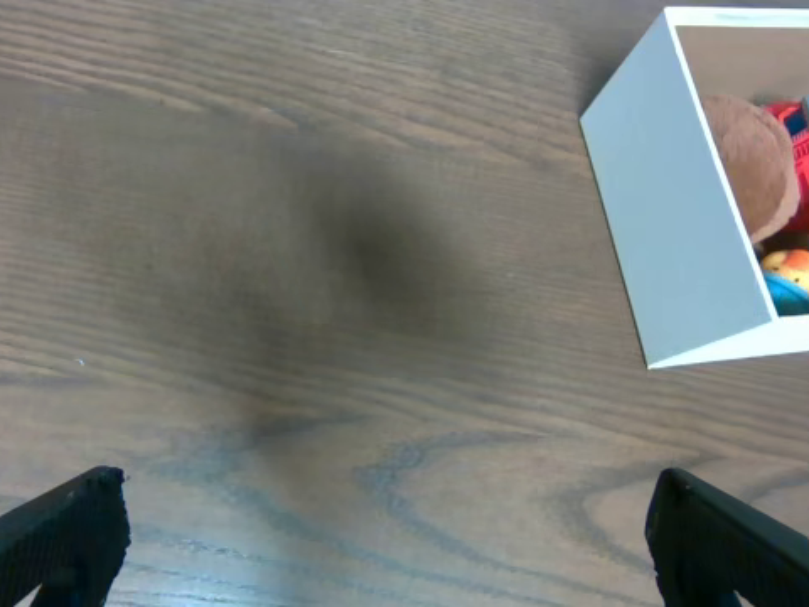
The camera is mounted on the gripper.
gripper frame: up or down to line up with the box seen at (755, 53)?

up

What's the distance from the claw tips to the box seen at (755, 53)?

~39.6cm

